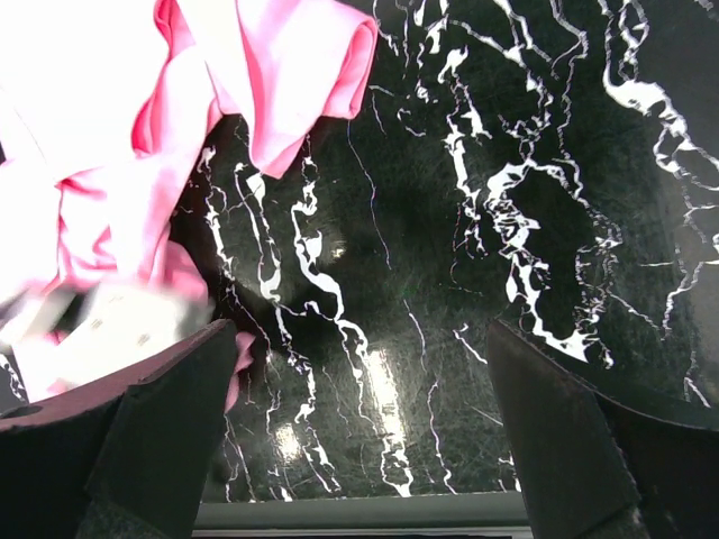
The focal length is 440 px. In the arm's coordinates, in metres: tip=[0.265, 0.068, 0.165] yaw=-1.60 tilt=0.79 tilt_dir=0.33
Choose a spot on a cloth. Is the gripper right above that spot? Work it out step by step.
Cloth: pixel (116, 89)
Spot straight below the gripper: (439, 272)
Error right in the picture ≈ -0.226 m
Error up in the picture ≈ 0.130 m
Picture right, in the arm's axes = (cos(yaw), sin(yaw)) = (cos(-1.60), sin(-1.60)) = (-0.029, -1.000)
Picture up, in the arm's axes = (-sin(yaw), cos(yaw)) = (1.000, -0.029)
Move = error right · picture right + error up · picture up = -0.226 · (-0.029, -1.000) + 0.130 · (1.000, -0.029) = (0.137, 0.222) m
Target = tip + move = (0.265, 0.068) + (0.137, 0.222) = (0.402, 0.290) m
Distance to move = √(0.137² + 0.222²) = 0.261 m
Lined up (within 0.02 m)? 0.261 ≥ 0.02, so no
